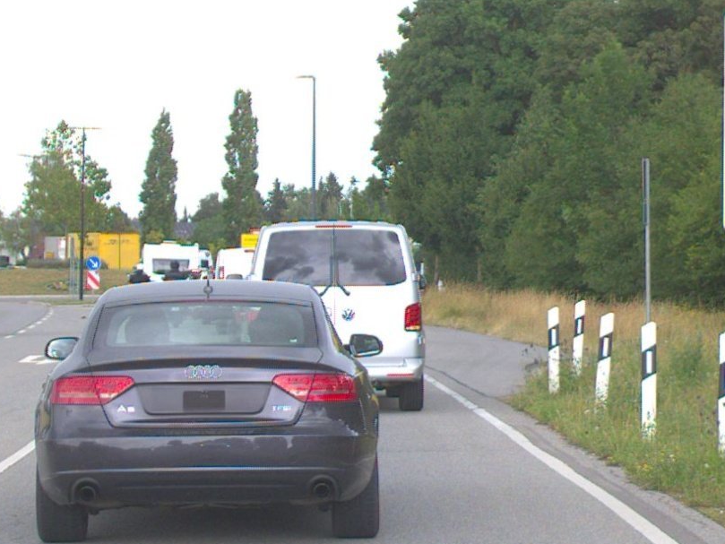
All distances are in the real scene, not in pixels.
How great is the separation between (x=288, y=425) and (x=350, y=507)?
734 mm

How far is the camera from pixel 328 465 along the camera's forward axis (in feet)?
50.7

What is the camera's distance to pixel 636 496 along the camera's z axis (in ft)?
64.3

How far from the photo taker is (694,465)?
791 inches

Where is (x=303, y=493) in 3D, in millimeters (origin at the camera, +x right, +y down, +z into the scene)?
(-298, 1109, 15509)

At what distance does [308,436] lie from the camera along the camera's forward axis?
1547cm

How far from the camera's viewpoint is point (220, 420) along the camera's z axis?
1550 centimetres

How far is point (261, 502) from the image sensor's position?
15544mm

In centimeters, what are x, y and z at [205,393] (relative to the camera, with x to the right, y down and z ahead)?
(-78, 60, 1533)

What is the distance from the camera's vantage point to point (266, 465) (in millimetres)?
15371

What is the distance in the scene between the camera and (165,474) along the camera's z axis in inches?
605

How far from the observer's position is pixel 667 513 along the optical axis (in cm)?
1822

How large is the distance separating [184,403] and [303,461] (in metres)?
0.68

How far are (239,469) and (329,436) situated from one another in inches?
19.8

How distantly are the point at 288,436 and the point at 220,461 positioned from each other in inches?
14.8

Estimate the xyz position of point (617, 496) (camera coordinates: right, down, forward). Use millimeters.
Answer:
(1631, 1427, 19664)
